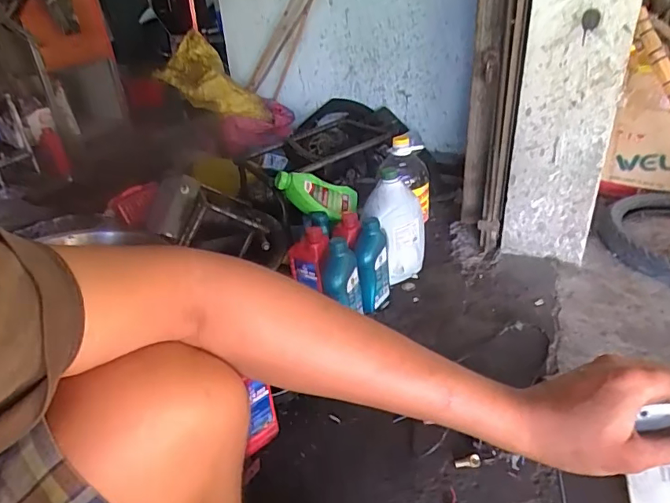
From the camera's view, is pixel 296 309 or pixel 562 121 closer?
pixel 296 309

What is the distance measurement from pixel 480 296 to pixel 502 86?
1.752ft

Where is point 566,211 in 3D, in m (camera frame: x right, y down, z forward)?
(0.610, -0.105, 1.262)

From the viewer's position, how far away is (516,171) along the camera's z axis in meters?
1.26

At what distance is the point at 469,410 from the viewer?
0.36 metres

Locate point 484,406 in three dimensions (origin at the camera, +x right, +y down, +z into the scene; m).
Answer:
(0.114, 0.119, 0.365)

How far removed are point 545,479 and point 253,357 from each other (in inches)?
26.13

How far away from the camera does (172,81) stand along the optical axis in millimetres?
1755

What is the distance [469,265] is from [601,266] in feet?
1.16

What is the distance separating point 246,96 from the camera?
185.8 cm

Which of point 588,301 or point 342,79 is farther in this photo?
point 342,79

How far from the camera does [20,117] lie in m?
2.01

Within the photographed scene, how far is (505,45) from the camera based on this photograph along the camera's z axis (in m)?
1.17

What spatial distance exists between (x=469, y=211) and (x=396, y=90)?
0.69m

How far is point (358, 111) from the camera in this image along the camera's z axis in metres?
1.95

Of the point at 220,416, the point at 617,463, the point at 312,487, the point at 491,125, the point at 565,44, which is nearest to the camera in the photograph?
the point at 220,416

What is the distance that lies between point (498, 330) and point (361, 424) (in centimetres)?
38.3

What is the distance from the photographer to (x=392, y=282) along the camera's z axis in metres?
1.33

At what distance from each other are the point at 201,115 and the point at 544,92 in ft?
4.23

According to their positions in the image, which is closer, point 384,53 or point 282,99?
point 384,53

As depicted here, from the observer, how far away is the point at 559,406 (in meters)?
0.36

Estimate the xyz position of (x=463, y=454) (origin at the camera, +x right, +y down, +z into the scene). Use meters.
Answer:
(0.224, 0.354, 0.833)

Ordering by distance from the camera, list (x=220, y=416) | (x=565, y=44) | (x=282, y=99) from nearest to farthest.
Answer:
1. (x=220, y=416)
2. (x=565, y=44)
3. (x=282, y=99)
